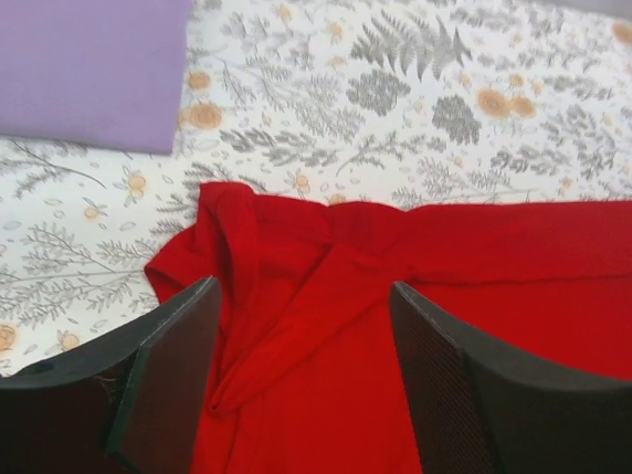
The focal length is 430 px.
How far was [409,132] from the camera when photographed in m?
0.441

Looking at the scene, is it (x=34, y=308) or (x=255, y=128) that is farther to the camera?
(x=255, y=128)

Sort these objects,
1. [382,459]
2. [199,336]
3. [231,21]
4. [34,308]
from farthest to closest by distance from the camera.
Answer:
[231,21] → [382,459] → [34,308] → [199,336]

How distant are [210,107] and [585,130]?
1.413ft

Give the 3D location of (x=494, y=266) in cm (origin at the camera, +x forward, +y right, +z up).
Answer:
(40.1, 16.4, -2.7)

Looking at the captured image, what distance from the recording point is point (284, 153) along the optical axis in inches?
15.48

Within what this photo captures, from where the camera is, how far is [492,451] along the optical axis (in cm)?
6.8

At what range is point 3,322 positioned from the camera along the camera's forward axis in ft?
0.939

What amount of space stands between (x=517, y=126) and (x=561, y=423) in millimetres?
499

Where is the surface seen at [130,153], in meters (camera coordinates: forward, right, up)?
(0.354, -0.154, 0.070)

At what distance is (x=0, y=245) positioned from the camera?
0.992 feet

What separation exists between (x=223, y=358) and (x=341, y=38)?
1.155 feet

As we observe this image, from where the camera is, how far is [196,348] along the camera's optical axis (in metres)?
0.121

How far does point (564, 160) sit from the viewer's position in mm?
484

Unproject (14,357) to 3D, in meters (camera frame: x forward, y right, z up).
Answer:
(0.281, -0.201, -0.080)

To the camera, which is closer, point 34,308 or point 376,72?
point 34,308

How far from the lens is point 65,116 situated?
0.330 m

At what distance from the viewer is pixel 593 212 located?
0.456 m

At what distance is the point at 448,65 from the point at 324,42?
0.146m

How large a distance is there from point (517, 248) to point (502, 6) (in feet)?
1.128

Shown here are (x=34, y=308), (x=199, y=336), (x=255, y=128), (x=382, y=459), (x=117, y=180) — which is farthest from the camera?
(x=255, y=128)

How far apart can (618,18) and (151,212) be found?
0.689 m

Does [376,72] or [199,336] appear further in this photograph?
[376,72]
